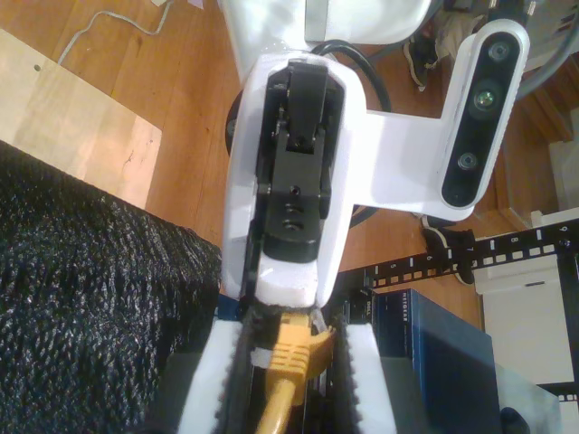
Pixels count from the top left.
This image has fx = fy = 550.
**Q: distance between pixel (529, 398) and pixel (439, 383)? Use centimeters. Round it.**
Around 44 centimetres

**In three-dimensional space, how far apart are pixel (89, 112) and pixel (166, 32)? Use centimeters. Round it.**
Around 149 centimetres

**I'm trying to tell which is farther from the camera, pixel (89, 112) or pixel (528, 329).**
Pixel (528, 329)

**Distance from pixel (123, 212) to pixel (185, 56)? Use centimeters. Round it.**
Around 165 centimetres

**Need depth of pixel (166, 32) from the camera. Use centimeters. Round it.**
Around 207 centimetres

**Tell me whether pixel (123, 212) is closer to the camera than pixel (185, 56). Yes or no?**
Yes

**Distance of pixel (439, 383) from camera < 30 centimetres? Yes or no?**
No

